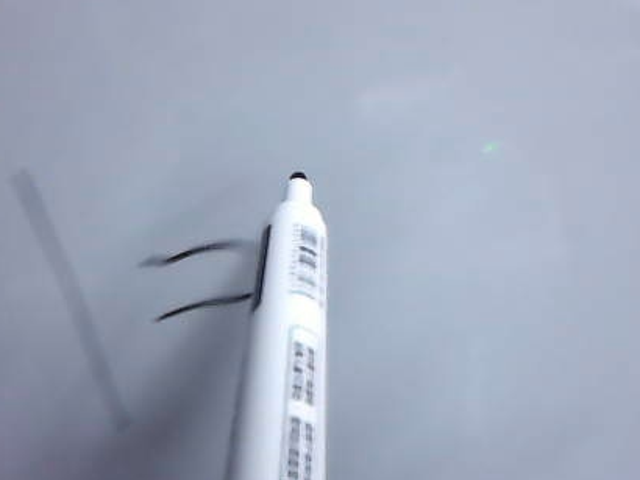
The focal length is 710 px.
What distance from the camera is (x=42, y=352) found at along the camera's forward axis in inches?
10.79

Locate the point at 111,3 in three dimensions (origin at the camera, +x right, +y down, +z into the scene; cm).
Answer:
(-6.0, -6.8, 20.8)

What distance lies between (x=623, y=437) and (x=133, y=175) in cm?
18.2

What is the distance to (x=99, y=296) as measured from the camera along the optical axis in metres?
0.256

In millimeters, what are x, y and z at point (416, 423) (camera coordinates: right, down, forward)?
(34, 65, 248)

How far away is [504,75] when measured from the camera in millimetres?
192

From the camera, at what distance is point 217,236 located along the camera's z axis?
9.20 inches

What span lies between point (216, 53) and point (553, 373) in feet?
0.474

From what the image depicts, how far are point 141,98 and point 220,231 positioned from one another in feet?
0.157

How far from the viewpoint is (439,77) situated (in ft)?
0.643

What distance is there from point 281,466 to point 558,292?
14.0 cm

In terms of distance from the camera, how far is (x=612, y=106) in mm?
189

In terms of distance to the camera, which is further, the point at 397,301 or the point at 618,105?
the point at 397,301

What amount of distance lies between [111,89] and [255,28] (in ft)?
0.166

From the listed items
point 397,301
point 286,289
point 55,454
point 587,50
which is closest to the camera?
point 286,289

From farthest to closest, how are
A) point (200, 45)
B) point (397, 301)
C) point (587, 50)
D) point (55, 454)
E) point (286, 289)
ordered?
1. point (55, 454)
2. point (397, 301)
3. point (200, 45)
4. point (587, 50)
5. point (286, 289)

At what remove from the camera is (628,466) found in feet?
0.773

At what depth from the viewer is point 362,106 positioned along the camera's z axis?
0.204m

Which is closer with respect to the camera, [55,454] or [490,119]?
[490,119]

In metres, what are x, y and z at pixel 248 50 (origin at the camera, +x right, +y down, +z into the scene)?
(-0.020, -0.054, 0.205)

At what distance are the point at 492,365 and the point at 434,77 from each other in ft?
0.316

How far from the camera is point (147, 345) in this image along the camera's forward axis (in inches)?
10.27

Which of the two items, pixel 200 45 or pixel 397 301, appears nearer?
pixel 200 45
